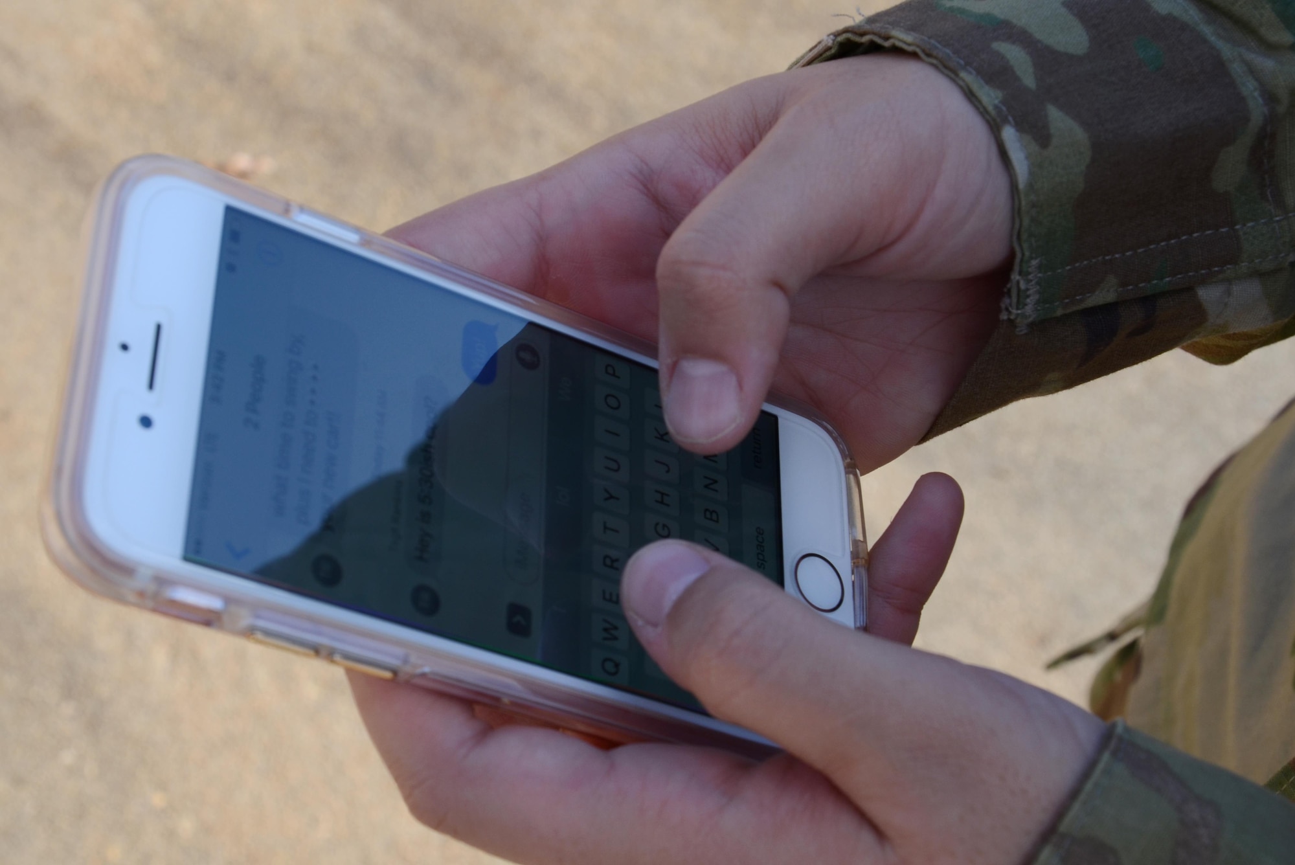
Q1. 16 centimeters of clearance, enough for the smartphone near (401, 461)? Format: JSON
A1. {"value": true}

